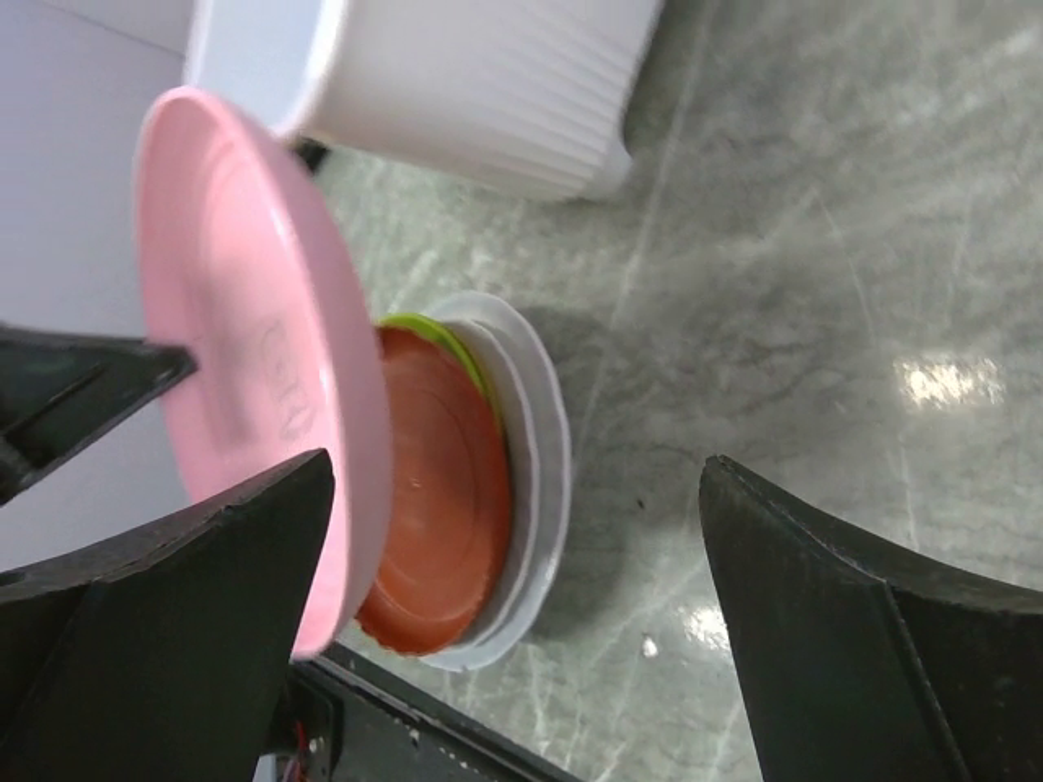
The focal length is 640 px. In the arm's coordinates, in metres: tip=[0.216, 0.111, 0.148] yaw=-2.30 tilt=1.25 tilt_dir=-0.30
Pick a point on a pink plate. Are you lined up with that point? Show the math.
Pink plate: at (248, 276)
Where the gripper would land, going straight down: (825, 477)
Gap right in the image: about -0.137 m
Gap up in the image: about 0.078 m
Image right, in the arm's axes = (cos(yaw), sin(yaw)) = (cos(-2.30), sin(-2.30)) = (-0.666, -0.746)
Image up, in the arm's axes = (-sin(yaw), cos(yaw)) = (0.746, -0.666)
Move = gap right * image right + gap up * image up = -0.137 * (-0.666, -0.746) + 0.078 * (0.746, -0.666) = (0.149, 0.050) m
Goal = tip + move = (0.216, 0.111) + (0.149, 0.050) = (0.365, 0.161) m
Length of the move = sqrt(0.149^2 + 0.050^2) = 0.157 m
Lined up (within 0.02 m)? 0.157 >= 0.02, so no
